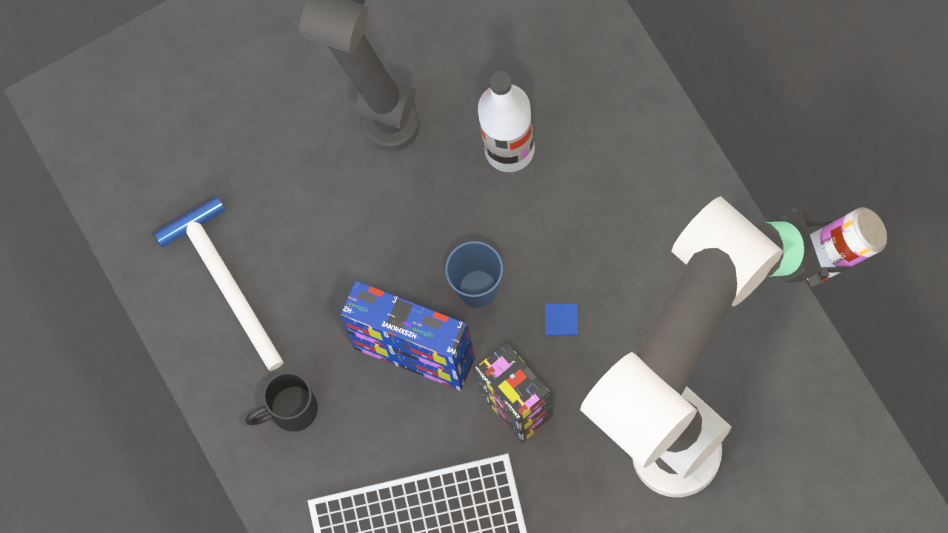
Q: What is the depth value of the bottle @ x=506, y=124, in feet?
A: It's roughly 12.6 ft from the lens.
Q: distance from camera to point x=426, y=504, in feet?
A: That's 12.8 ft.
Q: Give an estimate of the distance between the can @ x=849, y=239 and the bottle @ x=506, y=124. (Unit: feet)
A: Straight line: 1.8 ft.
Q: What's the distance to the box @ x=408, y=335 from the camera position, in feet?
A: 12.4 ft from the camera.
